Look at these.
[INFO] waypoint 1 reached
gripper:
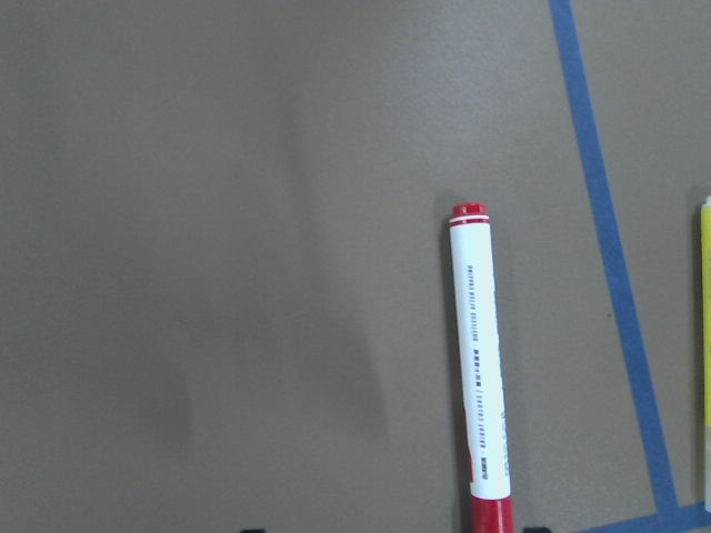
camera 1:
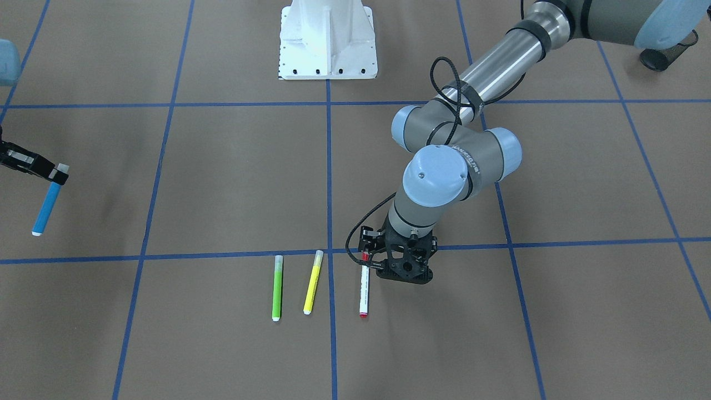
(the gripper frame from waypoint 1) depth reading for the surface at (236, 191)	19.9 cm
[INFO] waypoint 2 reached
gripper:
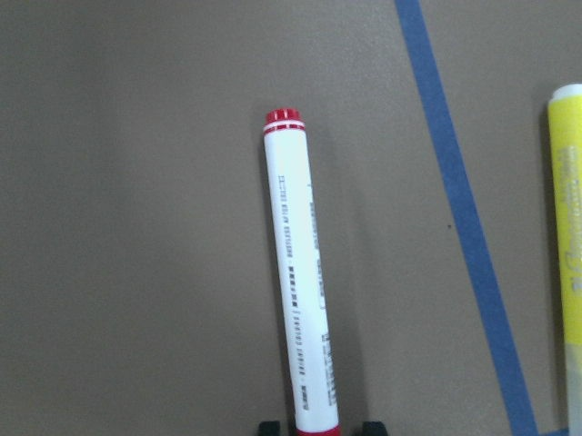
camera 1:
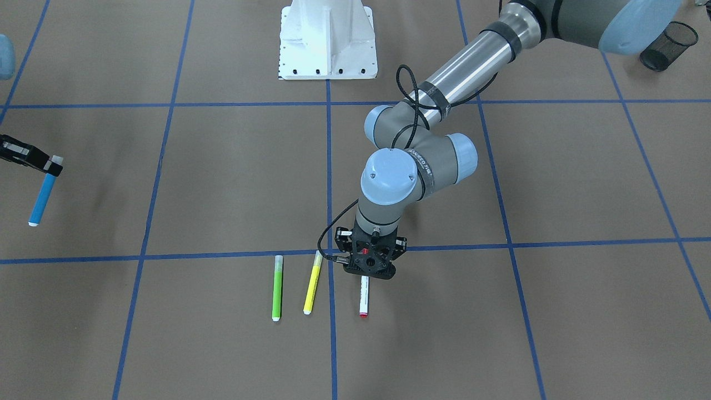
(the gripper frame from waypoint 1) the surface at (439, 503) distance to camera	19.6 cm
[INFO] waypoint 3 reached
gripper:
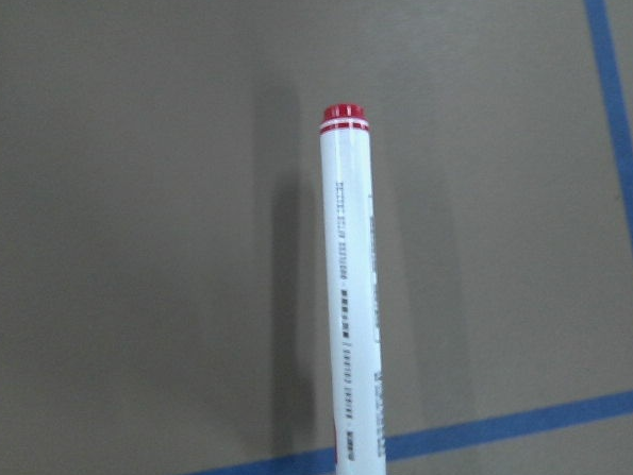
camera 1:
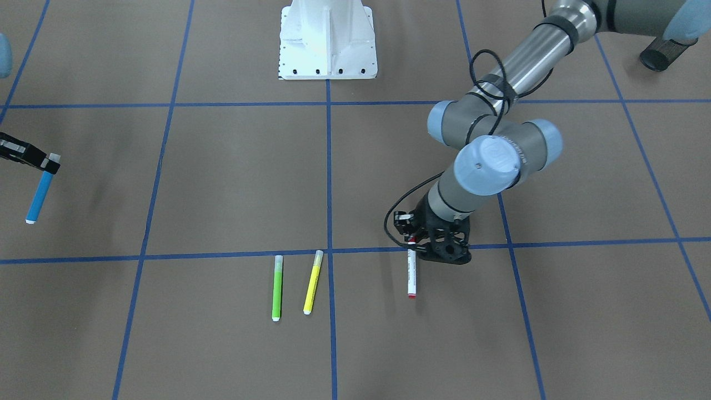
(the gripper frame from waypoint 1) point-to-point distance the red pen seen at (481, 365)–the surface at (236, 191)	11.3 cm
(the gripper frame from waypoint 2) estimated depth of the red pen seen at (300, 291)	13.8 cm
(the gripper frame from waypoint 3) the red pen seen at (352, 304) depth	13.2 cm
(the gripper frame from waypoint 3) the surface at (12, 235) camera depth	17.2 cm
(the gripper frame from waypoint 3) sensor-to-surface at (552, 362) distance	19.1 cm
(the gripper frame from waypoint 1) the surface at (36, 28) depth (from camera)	19.8 cm
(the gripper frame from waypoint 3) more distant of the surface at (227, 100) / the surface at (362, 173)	the surface at (227, 100)
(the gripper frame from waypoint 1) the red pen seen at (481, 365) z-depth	18.7 cm
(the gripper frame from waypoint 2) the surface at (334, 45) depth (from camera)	16.1 cm
